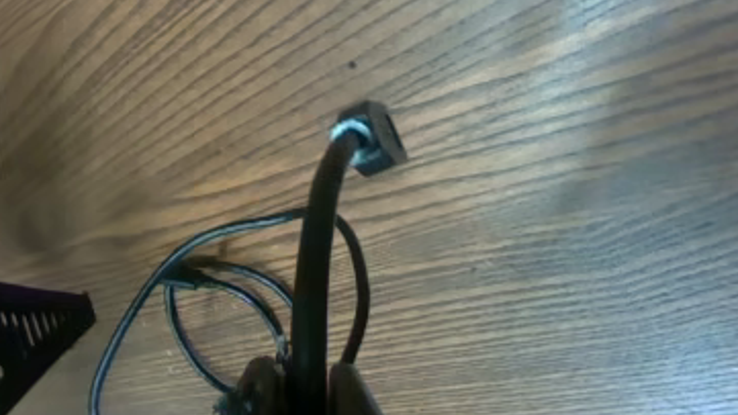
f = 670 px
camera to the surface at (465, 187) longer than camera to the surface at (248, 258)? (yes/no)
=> No
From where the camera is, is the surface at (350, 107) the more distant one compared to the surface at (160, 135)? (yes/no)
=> No
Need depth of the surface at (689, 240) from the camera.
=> 0.257 m
